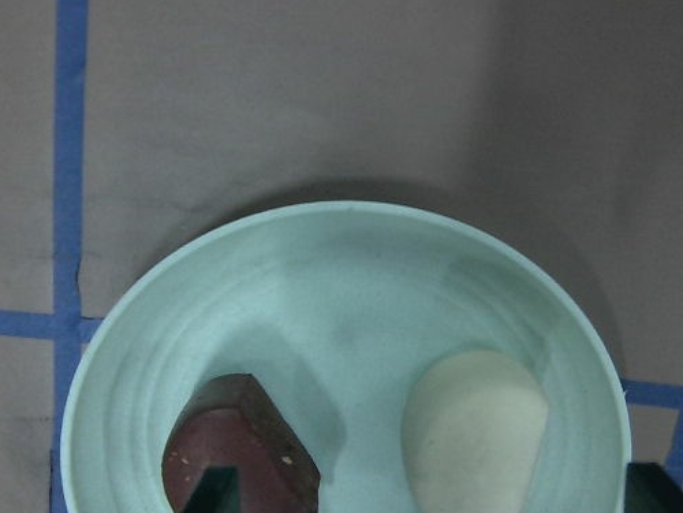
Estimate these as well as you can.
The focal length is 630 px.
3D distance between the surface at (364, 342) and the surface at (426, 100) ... 90mm
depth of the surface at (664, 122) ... 212mm
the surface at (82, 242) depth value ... 231mm
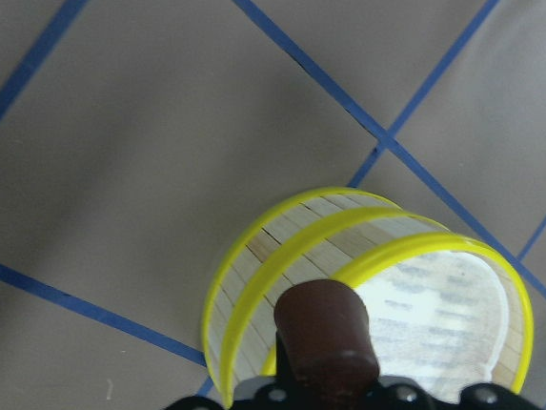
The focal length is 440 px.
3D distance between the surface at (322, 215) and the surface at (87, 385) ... 217mm
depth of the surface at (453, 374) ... 353mm
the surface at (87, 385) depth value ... 333mm
